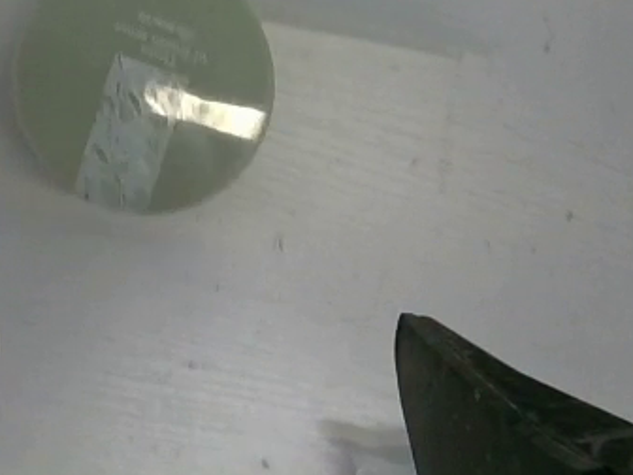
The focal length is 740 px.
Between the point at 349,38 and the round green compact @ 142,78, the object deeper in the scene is the point at 349,38.
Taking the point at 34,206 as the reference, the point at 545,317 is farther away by 6 centimetres.
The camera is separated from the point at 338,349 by 27 centimetres.
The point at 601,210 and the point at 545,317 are 5 centimetres apart.
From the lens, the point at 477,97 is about 27 centimetres away.
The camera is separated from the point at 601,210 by 30 centimetres.
